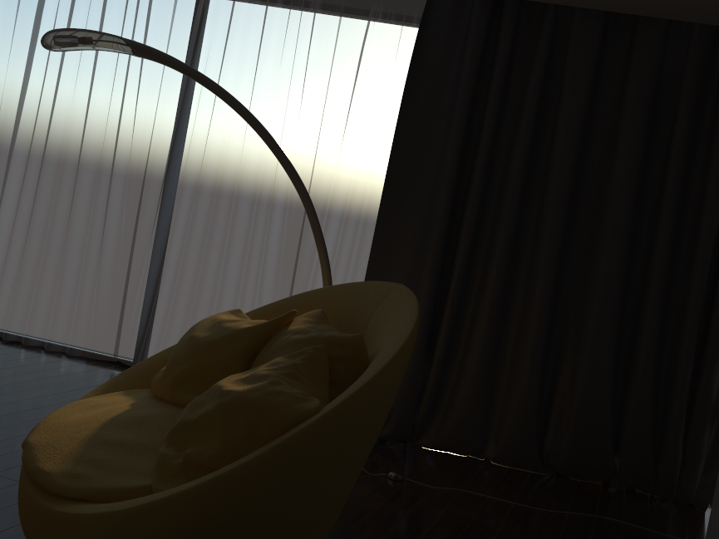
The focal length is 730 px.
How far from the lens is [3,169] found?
5.22 m

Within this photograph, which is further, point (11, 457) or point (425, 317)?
point (425, 317)

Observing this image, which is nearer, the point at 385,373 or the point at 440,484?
the point at 385,373

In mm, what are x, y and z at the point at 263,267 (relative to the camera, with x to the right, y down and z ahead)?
(-580, -16, 4640)

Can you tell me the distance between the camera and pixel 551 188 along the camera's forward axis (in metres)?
3.79

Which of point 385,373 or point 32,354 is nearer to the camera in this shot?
point 385,373

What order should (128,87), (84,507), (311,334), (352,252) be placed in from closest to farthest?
(84,507) < (311,334) < (352,252) < (128,87)

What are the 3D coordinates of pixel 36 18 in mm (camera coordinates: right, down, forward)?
(-2054, -1620, 5051)

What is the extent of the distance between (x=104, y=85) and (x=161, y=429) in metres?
3.27

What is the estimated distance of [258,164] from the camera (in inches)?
186

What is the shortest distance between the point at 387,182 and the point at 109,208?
1943 millimetres

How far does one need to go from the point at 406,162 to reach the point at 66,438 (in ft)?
7.69

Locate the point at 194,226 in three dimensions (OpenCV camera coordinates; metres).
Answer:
(-1.02, -0.27, 4.78)

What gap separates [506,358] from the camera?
4.02 m

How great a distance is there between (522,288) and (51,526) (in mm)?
2665

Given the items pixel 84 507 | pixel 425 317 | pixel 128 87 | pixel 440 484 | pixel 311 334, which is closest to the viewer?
pixel 84 507

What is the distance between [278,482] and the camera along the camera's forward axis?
6.11 feet

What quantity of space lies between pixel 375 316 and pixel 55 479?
110 centimetres

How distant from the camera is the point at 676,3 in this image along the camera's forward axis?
10.8ft

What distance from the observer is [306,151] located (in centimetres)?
462

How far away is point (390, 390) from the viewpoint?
2.09 meters

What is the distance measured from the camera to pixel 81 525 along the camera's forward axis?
6.21 ft

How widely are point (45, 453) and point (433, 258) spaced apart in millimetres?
2221
